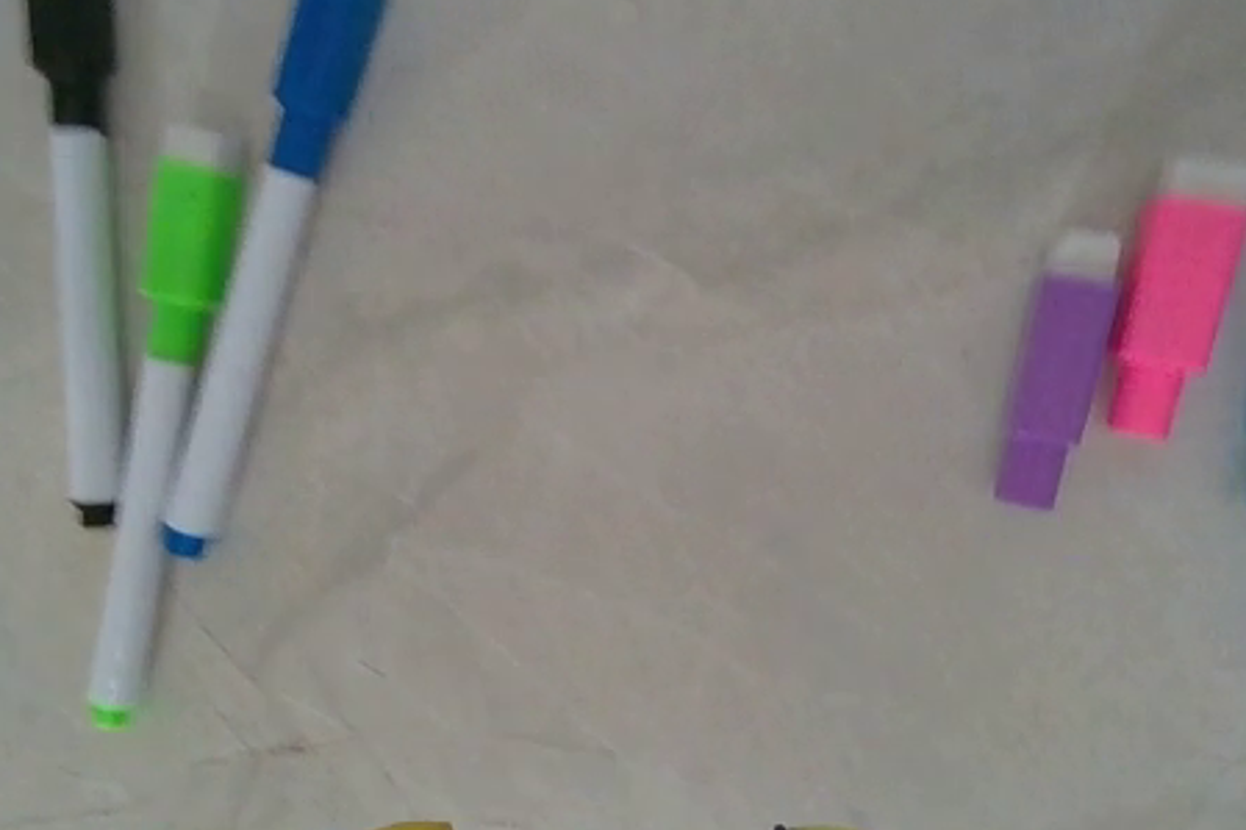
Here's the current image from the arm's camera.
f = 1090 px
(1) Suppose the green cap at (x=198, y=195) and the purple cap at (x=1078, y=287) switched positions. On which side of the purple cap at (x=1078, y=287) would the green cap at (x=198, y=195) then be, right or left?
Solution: right
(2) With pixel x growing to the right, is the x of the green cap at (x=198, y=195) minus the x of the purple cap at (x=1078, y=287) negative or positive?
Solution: negative
